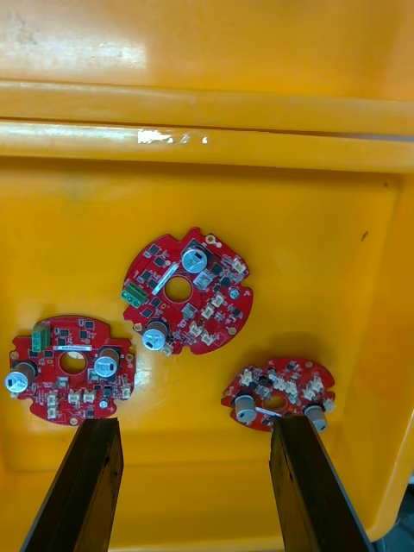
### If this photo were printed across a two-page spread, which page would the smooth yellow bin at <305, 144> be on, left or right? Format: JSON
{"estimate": "right"}

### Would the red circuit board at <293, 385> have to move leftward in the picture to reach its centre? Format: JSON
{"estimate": "yes"}

